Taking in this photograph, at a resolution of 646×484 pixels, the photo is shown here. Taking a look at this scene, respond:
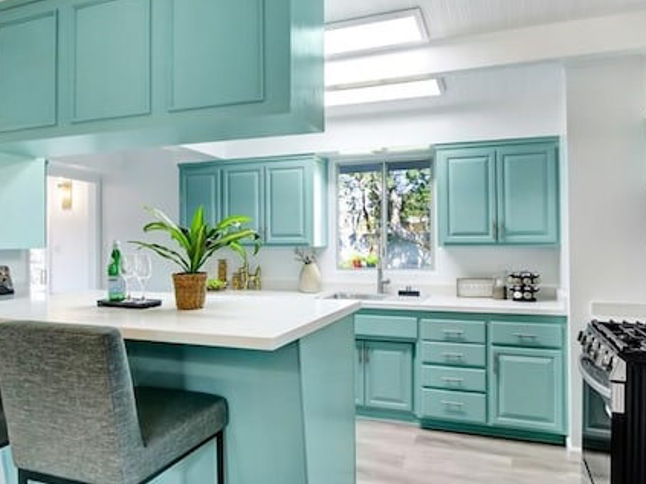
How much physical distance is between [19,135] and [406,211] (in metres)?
2.86

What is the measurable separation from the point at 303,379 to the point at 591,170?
7.50 ft

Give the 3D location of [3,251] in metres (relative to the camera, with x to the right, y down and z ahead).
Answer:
(-1.75, 0.05, 2.53)

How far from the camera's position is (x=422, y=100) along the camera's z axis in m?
3.55

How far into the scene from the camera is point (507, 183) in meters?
3.37

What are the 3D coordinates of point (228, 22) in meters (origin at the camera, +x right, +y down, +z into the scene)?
(-0.38, -0.88, 1.84)

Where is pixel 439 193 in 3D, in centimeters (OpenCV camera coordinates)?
(93, -39, 360)

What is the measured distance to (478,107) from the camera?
146 inches

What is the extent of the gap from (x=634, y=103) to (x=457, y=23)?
1180mm

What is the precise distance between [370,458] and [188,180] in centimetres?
289

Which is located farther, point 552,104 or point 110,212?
point 110,212

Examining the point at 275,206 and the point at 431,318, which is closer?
the point at 431,318

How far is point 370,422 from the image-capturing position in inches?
133

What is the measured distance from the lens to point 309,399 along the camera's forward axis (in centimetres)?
164

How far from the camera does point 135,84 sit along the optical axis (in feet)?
6.57

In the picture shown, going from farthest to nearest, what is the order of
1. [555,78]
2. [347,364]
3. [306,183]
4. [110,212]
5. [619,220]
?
1. [110,212]
2. [306,183]
3. [555,78]
4. [619,220]
5. [347,364]

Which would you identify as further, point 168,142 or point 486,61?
point 486,61

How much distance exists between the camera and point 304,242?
395cm

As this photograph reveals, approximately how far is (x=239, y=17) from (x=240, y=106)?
13.8 inches

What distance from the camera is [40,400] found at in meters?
1.31

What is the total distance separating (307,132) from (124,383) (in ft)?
4.21

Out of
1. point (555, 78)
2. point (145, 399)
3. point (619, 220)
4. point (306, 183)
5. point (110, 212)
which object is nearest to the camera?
point (145, 399)

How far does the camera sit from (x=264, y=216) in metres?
4.04
